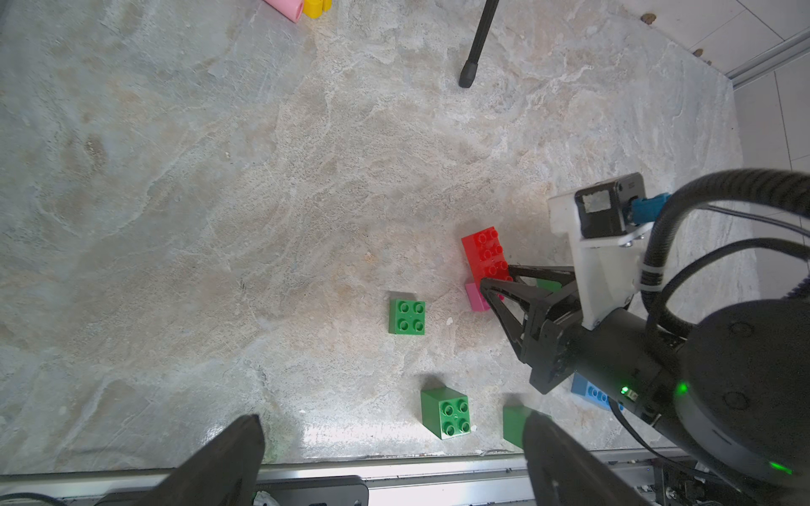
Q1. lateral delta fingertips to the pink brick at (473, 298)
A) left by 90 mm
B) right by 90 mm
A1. B

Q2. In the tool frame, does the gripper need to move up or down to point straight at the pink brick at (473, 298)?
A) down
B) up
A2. A

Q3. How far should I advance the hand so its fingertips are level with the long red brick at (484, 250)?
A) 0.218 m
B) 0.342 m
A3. A

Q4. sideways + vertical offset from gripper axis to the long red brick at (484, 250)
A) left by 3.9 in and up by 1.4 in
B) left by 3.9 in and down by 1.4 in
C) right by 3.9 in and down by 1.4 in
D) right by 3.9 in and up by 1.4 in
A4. C

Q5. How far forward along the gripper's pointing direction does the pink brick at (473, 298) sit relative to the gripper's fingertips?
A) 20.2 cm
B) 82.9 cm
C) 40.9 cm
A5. A

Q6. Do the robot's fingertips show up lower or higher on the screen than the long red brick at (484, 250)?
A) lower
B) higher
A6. A

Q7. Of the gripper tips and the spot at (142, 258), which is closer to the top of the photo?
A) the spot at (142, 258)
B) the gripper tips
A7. A

